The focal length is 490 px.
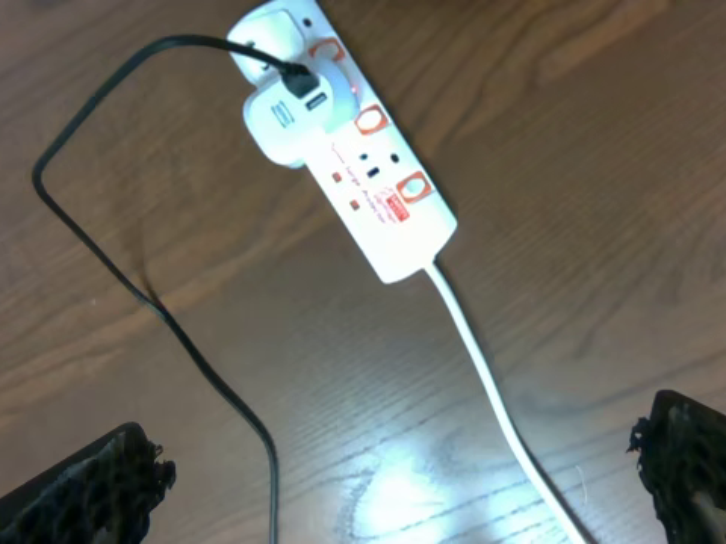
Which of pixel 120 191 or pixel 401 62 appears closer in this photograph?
pixel 401 62

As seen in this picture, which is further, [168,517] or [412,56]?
[168,517]

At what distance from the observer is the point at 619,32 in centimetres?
32.9

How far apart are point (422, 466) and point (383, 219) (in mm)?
187

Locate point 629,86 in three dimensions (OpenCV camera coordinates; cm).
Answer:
(18.5, -12.9, 33.1)

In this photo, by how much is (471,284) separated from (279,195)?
0.15 m

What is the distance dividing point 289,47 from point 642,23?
241mm

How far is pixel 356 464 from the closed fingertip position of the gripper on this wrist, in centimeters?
29.9

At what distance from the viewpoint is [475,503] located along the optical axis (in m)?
0.36

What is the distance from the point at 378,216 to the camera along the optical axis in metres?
0.33

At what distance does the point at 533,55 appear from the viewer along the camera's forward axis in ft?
1.11

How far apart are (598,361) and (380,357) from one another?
15.7 cm

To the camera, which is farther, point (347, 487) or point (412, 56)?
point (347, 487)

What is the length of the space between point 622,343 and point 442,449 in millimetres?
151

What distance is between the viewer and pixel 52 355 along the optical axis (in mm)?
394

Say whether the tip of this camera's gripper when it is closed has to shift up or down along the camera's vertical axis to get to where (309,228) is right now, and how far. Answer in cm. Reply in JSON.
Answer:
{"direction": "up", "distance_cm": 6.6}

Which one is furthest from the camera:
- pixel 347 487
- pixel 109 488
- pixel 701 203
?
pixel 347 487

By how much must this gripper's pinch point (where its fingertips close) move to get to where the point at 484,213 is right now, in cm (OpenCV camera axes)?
(8.4, -7.6, 25.4)

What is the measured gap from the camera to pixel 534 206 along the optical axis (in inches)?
13.54

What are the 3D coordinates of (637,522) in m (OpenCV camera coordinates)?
(0.201, 0.184, 0.350)

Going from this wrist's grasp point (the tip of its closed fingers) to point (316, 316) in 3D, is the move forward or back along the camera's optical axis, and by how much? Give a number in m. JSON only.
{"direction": "forward", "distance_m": 0.272}

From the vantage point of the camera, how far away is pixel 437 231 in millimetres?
328

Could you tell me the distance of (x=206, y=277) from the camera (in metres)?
0.38

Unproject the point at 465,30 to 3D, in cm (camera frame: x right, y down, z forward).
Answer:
(7.2, -17.0, 34.1)

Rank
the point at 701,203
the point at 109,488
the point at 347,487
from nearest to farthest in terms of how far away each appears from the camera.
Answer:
the point at 109,488, the point at 701,203, the point at 347,487

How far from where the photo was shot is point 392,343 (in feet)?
1.19

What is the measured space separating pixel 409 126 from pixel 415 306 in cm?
13.0
